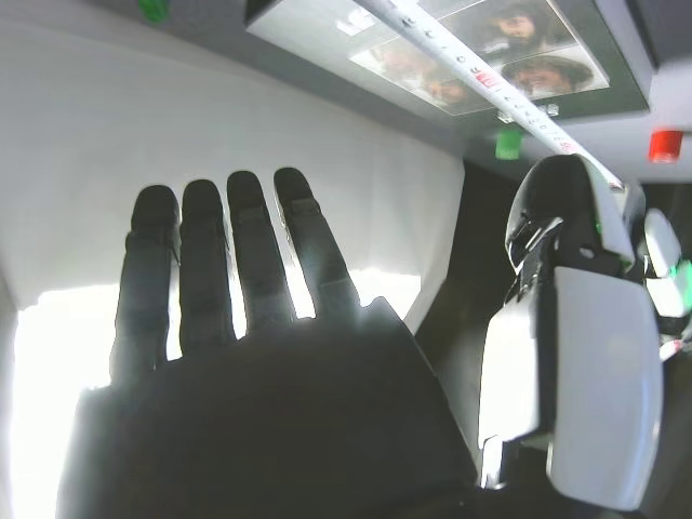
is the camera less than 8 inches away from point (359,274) No
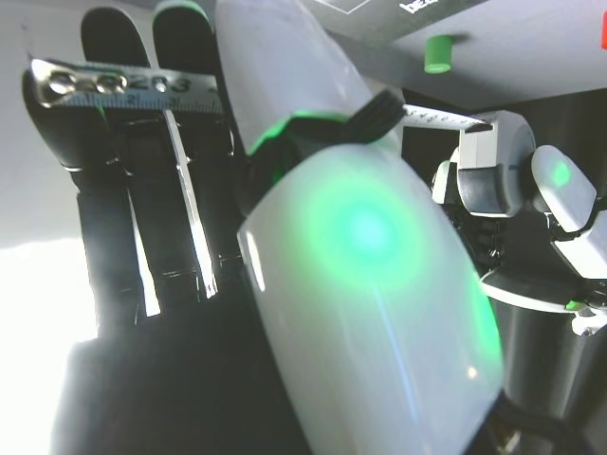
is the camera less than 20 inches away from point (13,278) Yes
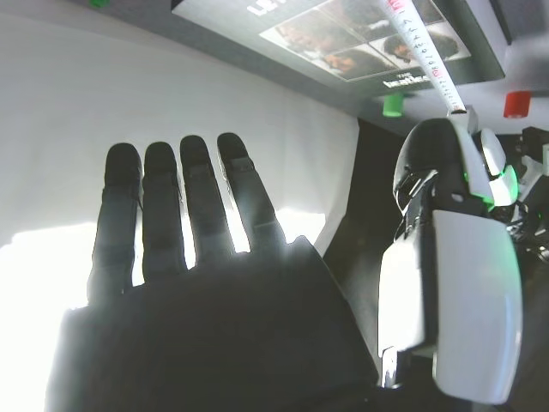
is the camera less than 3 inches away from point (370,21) No
